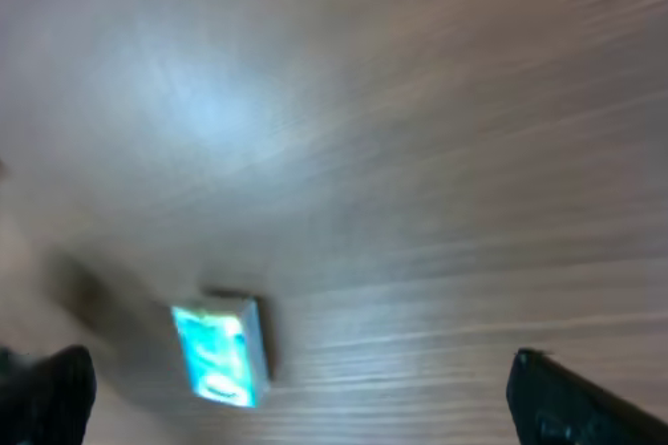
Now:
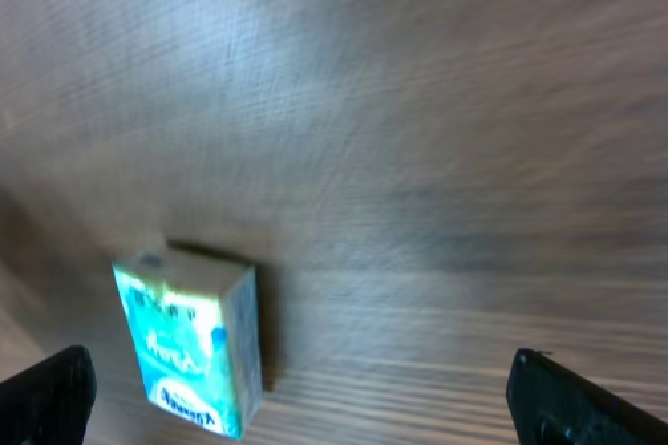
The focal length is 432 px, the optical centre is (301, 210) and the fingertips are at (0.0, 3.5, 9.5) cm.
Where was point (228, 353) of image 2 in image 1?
[246, 350]
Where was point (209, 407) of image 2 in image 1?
[237, 386]
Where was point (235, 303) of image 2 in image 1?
[247, 320]
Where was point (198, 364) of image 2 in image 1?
[228, 359]
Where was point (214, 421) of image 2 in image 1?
[240, 397]
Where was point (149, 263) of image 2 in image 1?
[194, 303]
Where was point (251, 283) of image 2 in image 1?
[255, 309]
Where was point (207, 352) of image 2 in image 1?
[234, 351]
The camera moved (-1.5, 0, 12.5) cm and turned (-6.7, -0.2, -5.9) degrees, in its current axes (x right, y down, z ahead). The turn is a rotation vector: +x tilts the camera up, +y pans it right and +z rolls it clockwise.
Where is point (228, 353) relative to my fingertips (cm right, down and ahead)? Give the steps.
Same point in image 1: (246, 350)
Lens distortion: small
Without the rotation = (246, 350) rotated by (6.7, 0.2, 5.9) degrees = (238, 290)
Shift in y = 290 - 353 = -63 px
Pixels from centre = 290 - 210 = 80 px
Depth = (focal length · move down - pixels from centre · move ahead) / shift = (432 · 0 - 80 · 12.5) / (-63) = (0 - 1000) / (-63) = -1000 / (-63) = 15.9 cm
Right of the camera = (x - centre x) · depth / focal length = (228 - 301) · 15.9 / 432 = -2.7 cm
Down from the camera = (y - centre y) · depth / focal length = (353 - 210) · 15.9 / 432 = 5.3 cm
From the fingertips = (right, down, depth) - fingertips = (-2.7, 5.3, 15.9) - (0.0, 3.5, 9.5) = (-2.7, 1.8, 6.4) cm
Between the fingers? no
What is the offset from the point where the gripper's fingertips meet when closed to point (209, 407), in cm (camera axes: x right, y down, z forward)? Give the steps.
Same point in image 1: (237, 386)
Lens distortion: small
Without the rotation = (237, 386) rotated by (6.7, 0.2, 5.9) degrees = (226, 323)
Shift in y = 323 - 407 = -84 px
Pixels from centre = 323 - 210 = 113 px
Depth = (focal length · move down - pixels from centre · move ahead) / shift = (432 · 0 - 113 · 12.5) / (-84) = (0 - 1412.5) / (-84) = -1412.5 / (-84) = 16.8 cm
Right of the camera = (x - centre x) · depth / focal length = (209 - 301) · 16.8 / 432 = -3.6 cm
Down from the camera = (y - centre y) · depth / focal length = (407 - 210) · 16.8 / 432 = 7.7 cm
From the fingertips = (right, down, depth) - fingertips = (-3.6, 7.7, 16.8) - (0.0, 3.5, 9.5) = (-3.6, 4.2, 7.3) cm
Between the fingers? no
